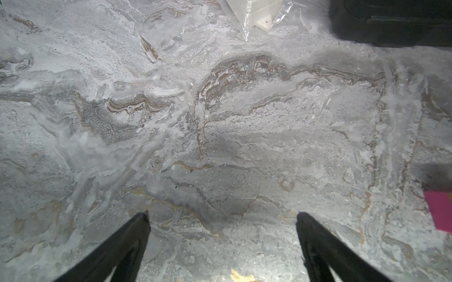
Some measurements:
Query: Left or right: which way must the jaws travel to line up with the black case at 382,22?
Result: Right.
Query: Robot self-check: advance 10 inches in gripper direction; still short of the black case at 382,22? Yes or no?
Result: no
